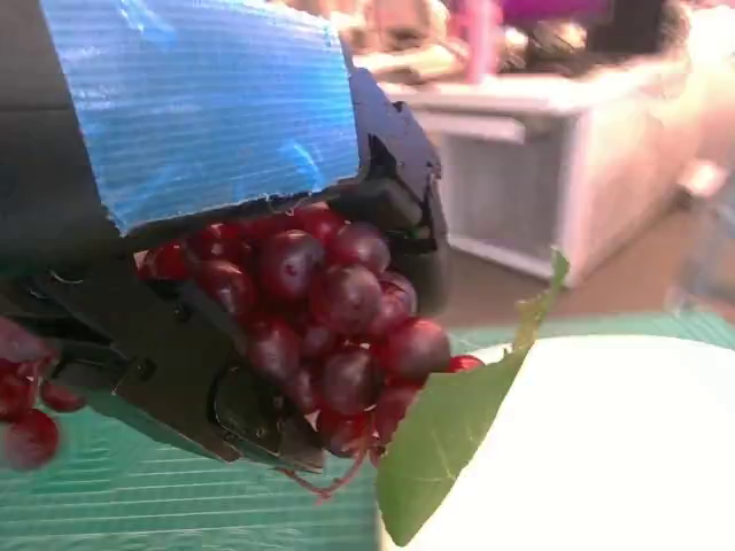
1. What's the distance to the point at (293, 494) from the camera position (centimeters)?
27.4 cm
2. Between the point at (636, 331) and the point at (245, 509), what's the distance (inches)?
13.2 in
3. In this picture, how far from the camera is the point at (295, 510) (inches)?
10.4 in
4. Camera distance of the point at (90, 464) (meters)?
0.307 m
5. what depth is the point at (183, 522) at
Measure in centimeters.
26.3 cm
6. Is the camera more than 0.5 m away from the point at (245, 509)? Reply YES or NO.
NO
